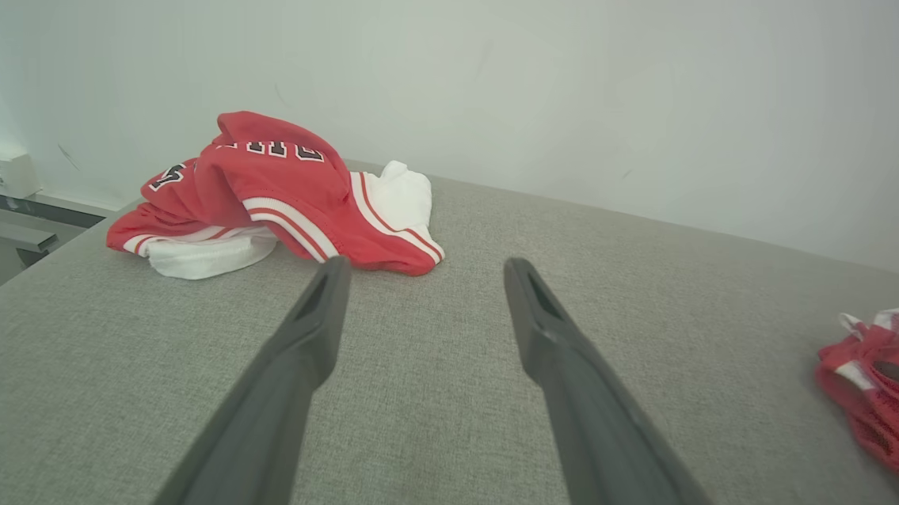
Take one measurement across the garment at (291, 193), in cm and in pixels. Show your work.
Real span: about 24.1 cm
Opposite edges: (143, 196), (430, 191)
Span in pixels = sqrt((430 - 143)^2 + (196 - 191)^2) = 287 px
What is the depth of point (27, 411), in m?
0.18
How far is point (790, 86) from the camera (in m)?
0.52
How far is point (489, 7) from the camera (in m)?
0.53
